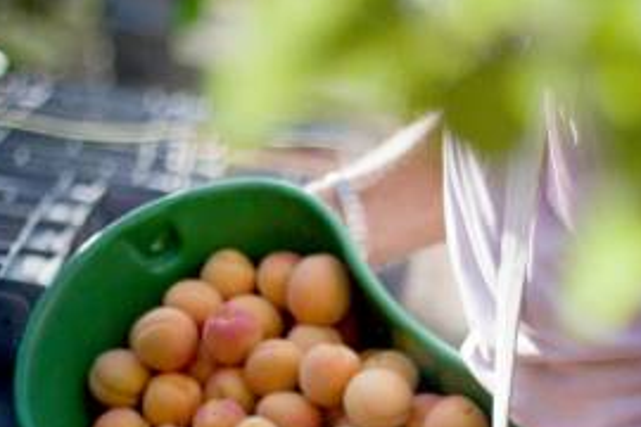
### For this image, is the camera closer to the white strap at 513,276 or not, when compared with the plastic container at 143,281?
Yes.

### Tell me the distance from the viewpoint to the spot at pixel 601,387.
Roughly 5.0 feet.

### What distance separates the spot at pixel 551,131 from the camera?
Roughly 4.9 feet.

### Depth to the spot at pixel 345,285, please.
Roughly 6.0 feet.

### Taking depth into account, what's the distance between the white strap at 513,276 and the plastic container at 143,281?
Roughly 1.4 feet.

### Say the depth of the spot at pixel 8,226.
Roughly 6.2 feet.

